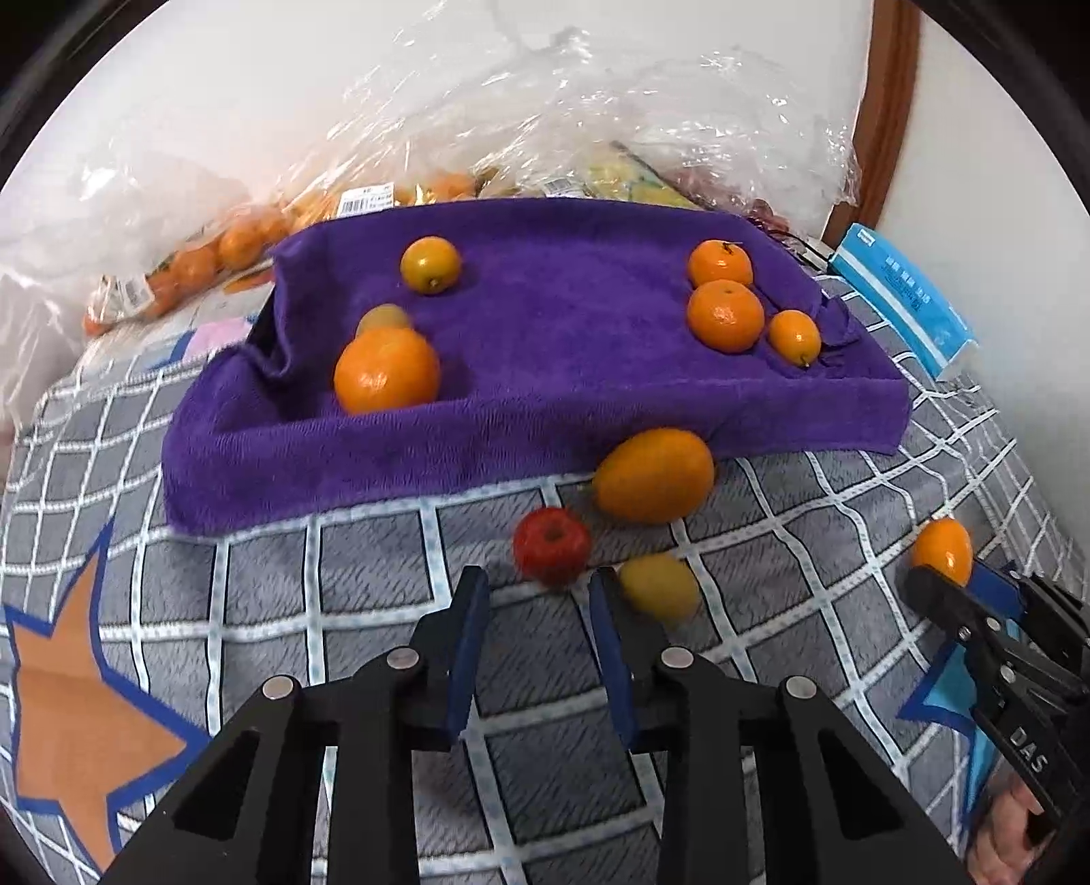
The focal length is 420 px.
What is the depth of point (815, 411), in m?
0.15
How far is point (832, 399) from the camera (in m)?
0.15
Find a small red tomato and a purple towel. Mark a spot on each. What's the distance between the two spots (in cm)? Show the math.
Small red tomato: at (550, 539), depth: about 11.8 cm
Purple towel: at (565, 345), depth: about 19.2 cm
Offset in the image plane: about 8.0 cm
Depth offset = 19.2 - 11.8 = 7.4 cm
Distance = sqrt(offset in the image plane^2 + depth offset^2) = sqrt(8.0^2 + 7.4^2) = 10.9 cm
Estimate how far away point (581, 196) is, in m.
0.28
